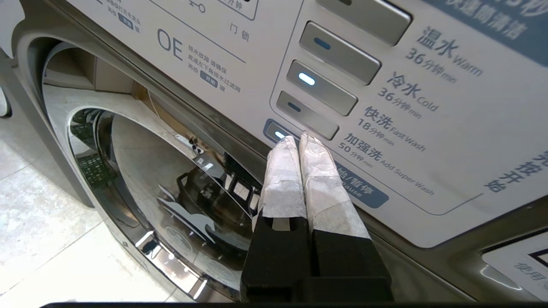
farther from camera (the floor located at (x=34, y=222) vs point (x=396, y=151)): The floor located at (x=34, y=222).
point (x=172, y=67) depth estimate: 142 mm.
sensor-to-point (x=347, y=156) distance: 119 mm.
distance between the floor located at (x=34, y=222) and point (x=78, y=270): 220 mm.
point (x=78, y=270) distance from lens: 806 mm.
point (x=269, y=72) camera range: 118 mm.
